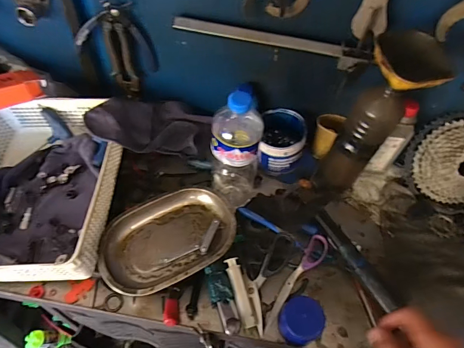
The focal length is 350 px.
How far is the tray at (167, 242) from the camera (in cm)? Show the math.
Opposite edges: (99, 273), (234, 209)
Physical size ≈ 25.0 cm
Size in the image = √((234 − 99)² + (273 − 209)²) = 149 px
Distance = focal length × physical size / size in the image = 350 × 25.0 / 149 = 58.7 cm
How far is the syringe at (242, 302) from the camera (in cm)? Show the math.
Opposite edges: (235, 257), (257, 336)
Physical size ≈ 13.0 cm
Size in the image = √((257 − 235)² + (336 − 257)²) = 82 px
Distance = focal length × physical size / size in the image = 350 × 13.0 / 82 = 55.5 cm
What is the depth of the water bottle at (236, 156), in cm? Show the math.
Opposite edges: (246, 92), (230, 204)
Physical size ≈ 19.2 cm
Size in the image = √((246 − 230)² + (204 − 92)²) = 113 px
Distance = focal length × physical size / size in the image = 350 × 19.2 / 113 = 59.5 cm
